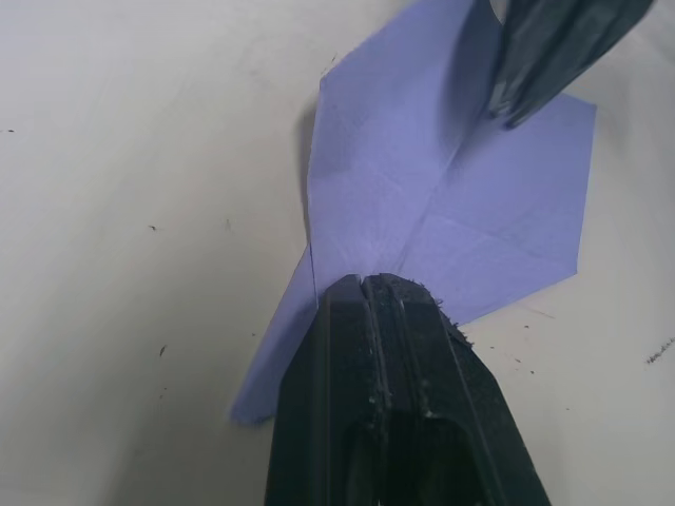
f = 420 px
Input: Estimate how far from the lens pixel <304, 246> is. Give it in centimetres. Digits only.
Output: 10.3
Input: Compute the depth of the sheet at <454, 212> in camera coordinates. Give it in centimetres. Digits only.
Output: 11.5
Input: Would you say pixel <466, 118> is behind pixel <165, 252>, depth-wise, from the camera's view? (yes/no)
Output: Yes.
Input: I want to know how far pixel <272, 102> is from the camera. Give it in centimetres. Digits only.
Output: 12.2
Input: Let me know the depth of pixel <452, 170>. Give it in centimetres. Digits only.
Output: 11.9
